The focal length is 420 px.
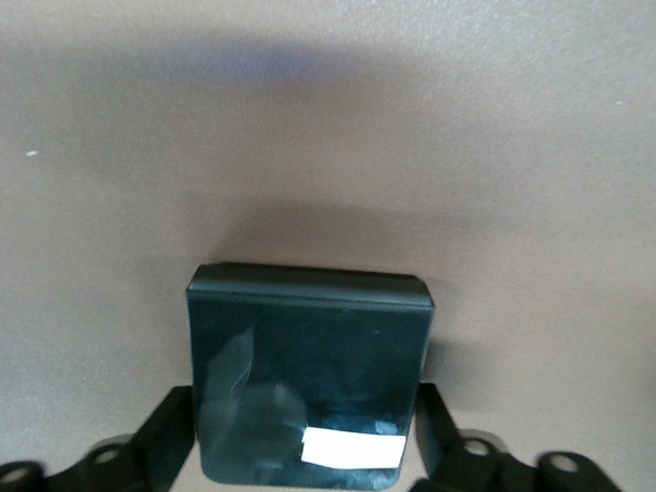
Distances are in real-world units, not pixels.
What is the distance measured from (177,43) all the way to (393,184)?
0.225 feet

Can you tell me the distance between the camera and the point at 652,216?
4.84 inches

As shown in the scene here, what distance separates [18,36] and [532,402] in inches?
7.72

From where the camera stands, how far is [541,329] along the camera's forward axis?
14.0cm

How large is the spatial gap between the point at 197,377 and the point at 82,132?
0.261 ft

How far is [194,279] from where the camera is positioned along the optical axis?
0.404ft

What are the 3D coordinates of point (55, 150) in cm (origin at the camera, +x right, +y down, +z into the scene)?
(-7.8, -2.7, 11.9)

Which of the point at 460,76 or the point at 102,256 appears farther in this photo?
the point at 102,256

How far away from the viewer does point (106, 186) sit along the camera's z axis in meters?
0.123

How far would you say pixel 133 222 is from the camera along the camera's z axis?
12.8 cm

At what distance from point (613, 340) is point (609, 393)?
0.078 ft

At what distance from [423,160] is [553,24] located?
0.046 m

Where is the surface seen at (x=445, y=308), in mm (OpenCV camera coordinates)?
(38, 20, 137)

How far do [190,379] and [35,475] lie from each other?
2.19 inches

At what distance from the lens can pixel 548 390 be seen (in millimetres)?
150

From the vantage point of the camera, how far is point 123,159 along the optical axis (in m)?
0.120

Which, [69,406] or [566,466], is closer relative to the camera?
[566,466]

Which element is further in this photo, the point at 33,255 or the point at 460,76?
the point at 33,255

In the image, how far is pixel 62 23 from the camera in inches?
4.18

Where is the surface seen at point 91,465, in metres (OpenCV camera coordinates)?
(-0.059, 0.054, 0.104)

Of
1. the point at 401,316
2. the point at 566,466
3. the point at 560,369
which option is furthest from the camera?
the point at 560,369

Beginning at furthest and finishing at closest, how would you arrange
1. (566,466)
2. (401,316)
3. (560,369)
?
1. (560,369)
2. (401,316)
3. (566,466)

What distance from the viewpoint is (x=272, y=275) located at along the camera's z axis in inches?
4.96
